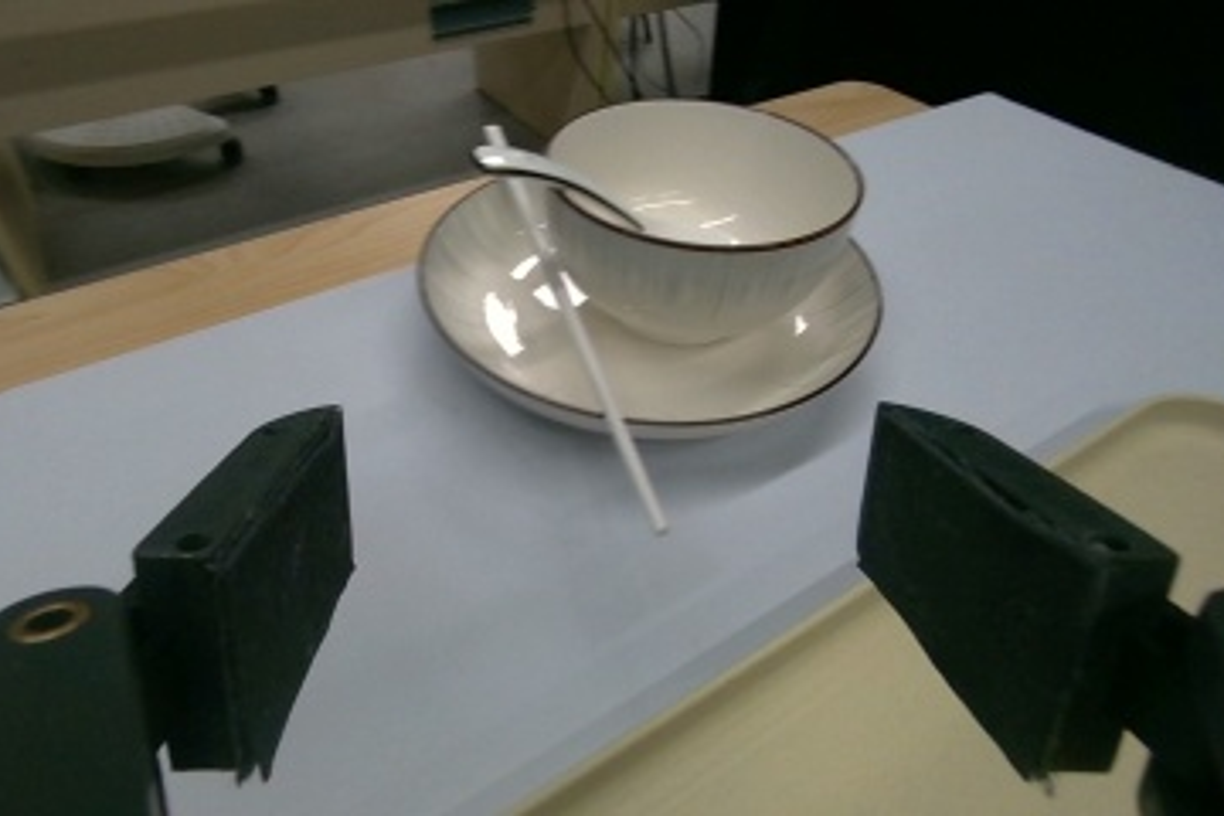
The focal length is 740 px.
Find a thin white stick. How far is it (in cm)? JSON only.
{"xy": [579, 331], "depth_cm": 24.9}
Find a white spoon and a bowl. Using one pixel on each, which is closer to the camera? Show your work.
White spoon: pixel (504, 161), depth ≈ 23.2 cm
Bowl: pixel (739, 185), depth ≈ 30.2 cm
Comparison: 23.2 < 30.2
Closer to the camera: white spoon
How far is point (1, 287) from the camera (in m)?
1.193
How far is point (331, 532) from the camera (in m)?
0.090
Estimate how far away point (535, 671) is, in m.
0.203
